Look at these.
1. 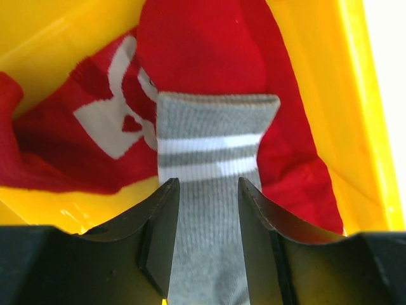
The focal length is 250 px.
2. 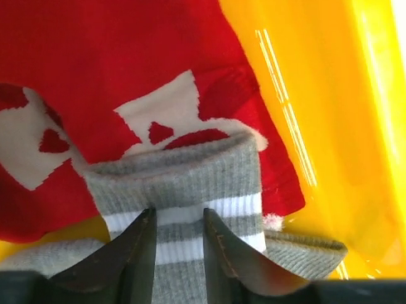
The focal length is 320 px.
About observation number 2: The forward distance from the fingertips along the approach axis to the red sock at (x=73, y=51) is 20 mm.
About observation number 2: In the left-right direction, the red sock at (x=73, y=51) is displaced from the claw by 36 mm left.
